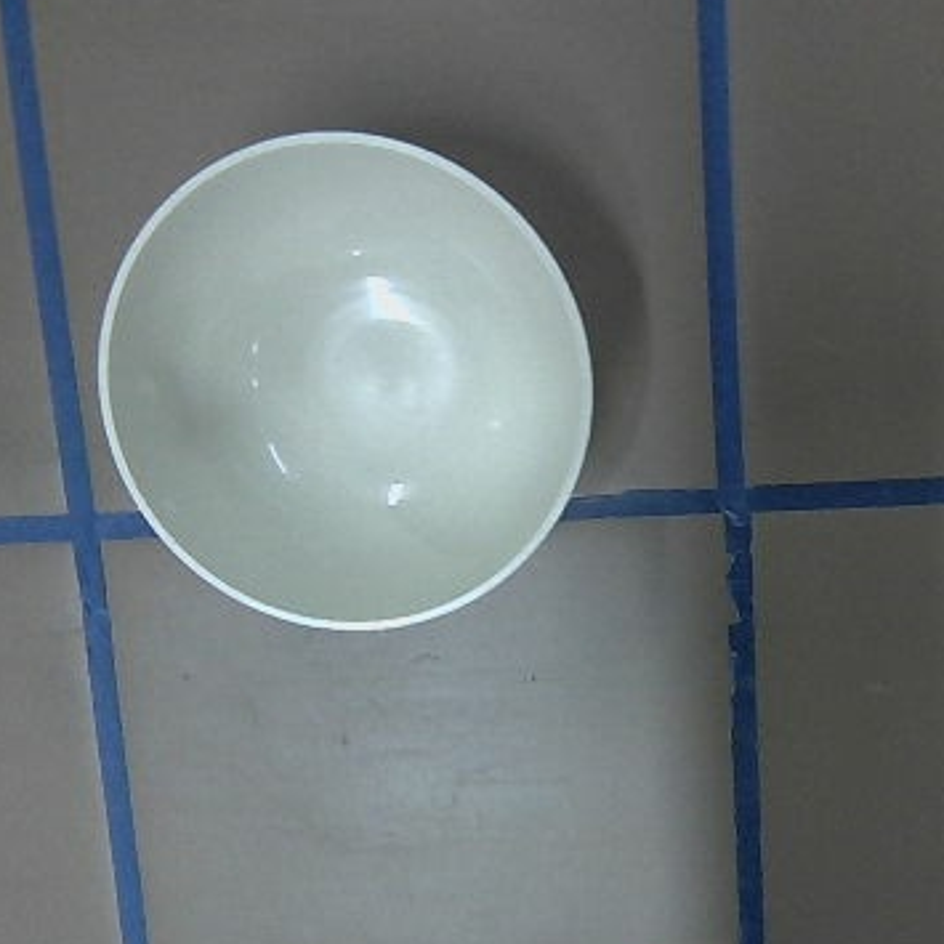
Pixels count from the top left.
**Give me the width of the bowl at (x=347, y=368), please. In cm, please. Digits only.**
15.1

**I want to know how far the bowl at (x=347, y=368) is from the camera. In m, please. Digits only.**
0.444

